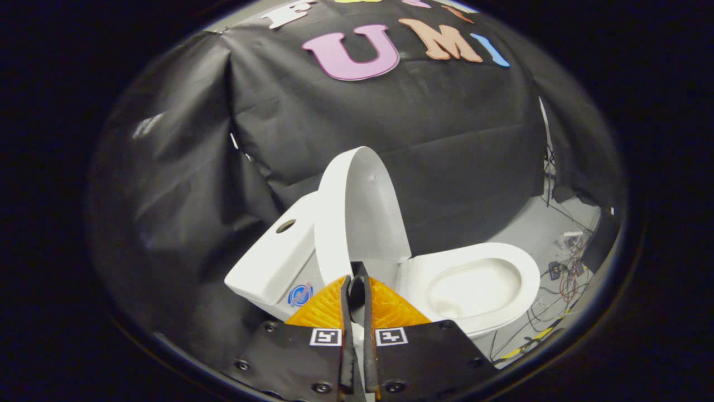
| nearer the camera, the spot at pixel [467, 259] or the spot at pixel [269, 182] | the spot at pixel [467, 259] |
| nearest to cam (the spot at pixel [291, 253]|the spot at pixel [420, 264]) | the spot at pixel [291, 253] |
| depth of the spot at pixel [226, 215] | 0.354m |
| the spot at pixel [506, 283] depth from viewpoint | 0.342m |
| the spot at pixel [245, 312] camera range | 0.283m |
| distance from the spot at pixel [420, 264] to the spot at pixel [269, 182] | 0.582m |
| distance the spot at pixel [226, 215] to the spot at pixel [506, 283] | 0.761m |
